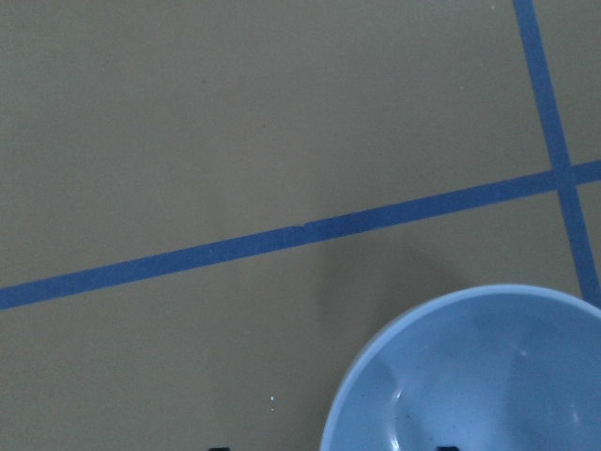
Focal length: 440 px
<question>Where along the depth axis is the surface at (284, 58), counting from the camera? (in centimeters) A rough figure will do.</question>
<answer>The depth is 22 centimeters.</answer>
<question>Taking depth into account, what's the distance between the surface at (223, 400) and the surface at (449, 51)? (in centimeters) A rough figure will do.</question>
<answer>Straight line: 20 centimeters.</answer>
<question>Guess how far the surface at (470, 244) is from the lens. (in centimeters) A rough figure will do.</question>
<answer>About 21 centimeters from the camera.</answer>
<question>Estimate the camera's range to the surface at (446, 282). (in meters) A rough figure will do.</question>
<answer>That's 0.21 meters.</answer>
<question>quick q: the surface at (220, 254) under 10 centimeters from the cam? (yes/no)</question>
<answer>no</answer>
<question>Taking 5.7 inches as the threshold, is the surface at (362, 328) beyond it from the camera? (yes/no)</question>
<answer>yes</answer>
